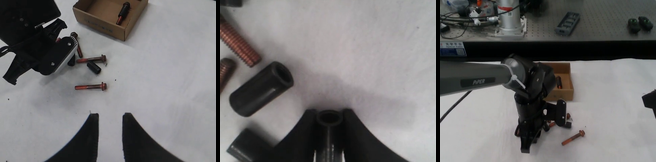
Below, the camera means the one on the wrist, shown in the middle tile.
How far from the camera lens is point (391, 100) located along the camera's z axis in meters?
0.111

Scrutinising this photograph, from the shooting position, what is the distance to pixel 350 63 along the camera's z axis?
0.108 m

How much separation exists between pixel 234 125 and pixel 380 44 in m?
0.114

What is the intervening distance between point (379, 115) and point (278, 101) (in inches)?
2.61

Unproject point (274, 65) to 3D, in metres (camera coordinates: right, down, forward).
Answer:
(-0.030, -0.009, 0.102)

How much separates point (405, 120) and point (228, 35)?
115mm

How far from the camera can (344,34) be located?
0.340 ft

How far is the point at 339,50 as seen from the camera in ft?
0.350

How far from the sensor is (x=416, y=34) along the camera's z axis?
9.8 centimetres

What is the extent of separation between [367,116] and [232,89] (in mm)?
92

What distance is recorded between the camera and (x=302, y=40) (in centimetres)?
10.8

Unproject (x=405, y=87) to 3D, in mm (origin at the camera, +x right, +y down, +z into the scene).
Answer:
(46, 4, 108)

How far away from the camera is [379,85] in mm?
110

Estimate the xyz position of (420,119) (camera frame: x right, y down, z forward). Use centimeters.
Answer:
(5.6, 2.3, 11.2)

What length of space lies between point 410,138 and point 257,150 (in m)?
0.098

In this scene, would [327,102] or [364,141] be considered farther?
[327,102]

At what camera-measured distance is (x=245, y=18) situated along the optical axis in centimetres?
10.9

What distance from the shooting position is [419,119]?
4.43 inches

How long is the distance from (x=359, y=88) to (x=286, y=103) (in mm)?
49
